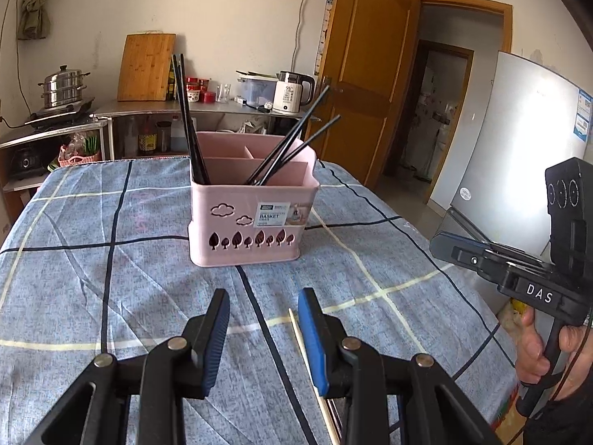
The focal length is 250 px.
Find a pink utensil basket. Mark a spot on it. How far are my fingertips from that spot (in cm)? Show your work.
Where the fingertips would meet: at (261, 296), depth ≈ 13.1 cm
Pink utensil basket: at (240, 225), depth ≈ 28.2 cm
Ahead = object depth − fingertip depth = 28.2 − 13.1 = 15.1 cm
Right of the fingertips ≈ -2.5 cm
Down from the fingertips ≈ -4.1 cm
Distance = √(ahead² + right² + down²) = √(15.1² + (-2.5)² + (-4.1)²) = 15.8 cm
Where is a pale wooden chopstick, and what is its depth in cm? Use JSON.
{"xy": [326, 413], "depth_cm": 17.0}
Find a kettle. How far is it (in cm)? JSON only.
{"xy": [287, 101], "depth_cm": 118.0}
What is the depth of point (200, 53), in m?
1.221
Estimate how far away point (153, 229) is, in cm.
33.4
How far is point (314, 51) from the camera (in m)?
1.431
